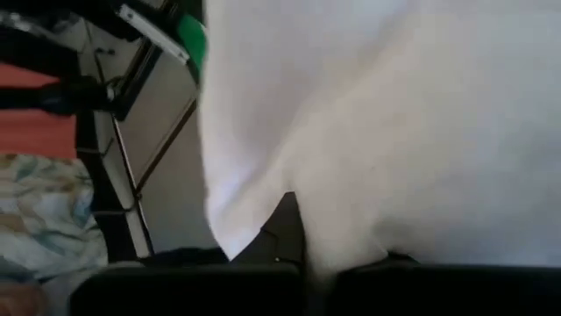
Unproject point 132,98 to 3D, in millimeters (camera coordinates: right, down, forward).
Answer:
(-377, -154, 721)

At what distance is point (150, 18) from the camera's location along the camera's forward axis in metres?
0.565

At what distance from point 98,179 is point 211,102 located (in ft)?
9.614

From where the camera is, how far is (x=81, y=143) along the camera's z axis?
294.3 cm

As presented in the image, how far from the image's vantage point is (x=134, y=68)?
68.5cm

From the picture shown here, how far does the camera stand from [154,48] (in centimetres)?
66.6

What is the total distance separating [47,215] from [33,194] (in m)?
0.225

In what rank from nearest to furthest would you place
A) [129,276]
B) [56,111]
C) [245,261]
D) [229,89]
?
[129,276] < [245,261] < [229,89] < [56,111]

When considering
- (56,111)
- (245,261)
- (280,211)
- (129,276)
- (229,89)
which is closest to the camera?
(129,276)

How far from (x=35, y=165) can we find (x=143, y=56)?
2.351 m

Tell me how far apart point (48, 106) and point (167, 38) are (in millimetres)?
328

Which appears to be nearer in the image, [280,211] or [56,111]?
[280,211]

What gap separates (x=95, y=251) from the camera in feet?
6.532

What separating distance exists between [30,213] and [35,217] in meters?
0.043

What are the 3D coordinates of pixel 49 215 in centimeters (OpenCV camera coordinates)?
(-165.3, 40.3, 201.2)

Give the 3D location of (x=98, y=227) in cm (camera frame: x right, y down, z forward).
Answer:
(-139.7, 52.6, 216.3)

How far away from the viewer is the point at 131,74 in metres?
0.692

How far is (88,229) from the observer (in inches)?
82.18

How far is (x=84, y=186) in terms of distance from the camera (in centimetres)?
238.3

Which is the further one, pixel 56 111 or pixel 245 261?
pixel 56 111

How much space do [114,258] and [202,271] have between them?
8.027 ft

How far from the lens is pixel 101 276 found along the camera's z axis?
0.035m
